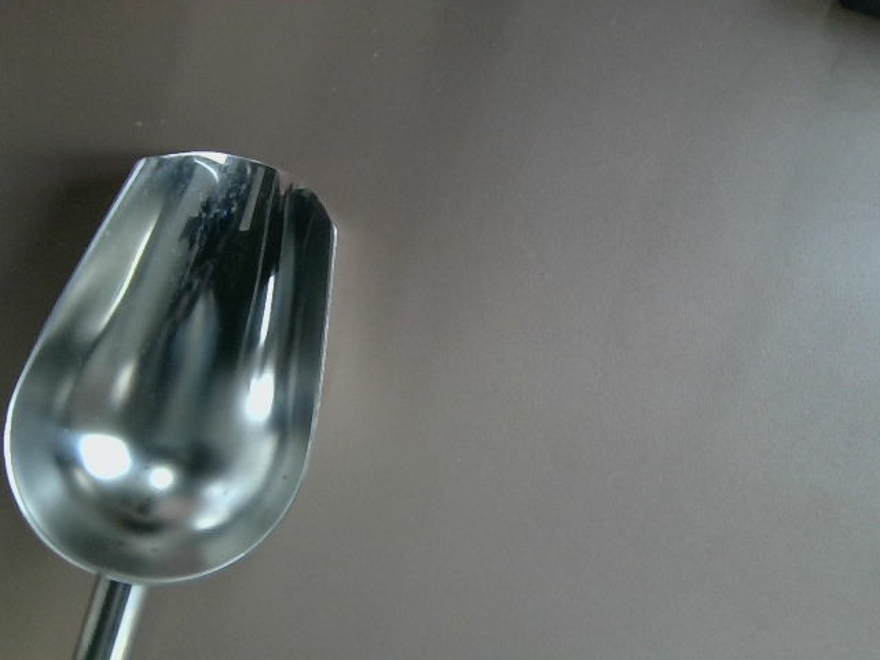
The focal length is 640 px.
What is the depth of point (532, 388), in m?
0.265
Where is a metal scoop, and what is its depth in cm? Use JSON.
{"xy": [180, 399], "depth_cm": 22.9}
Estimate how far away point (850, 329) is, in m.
0.273
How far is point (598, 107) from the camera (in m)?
0.246
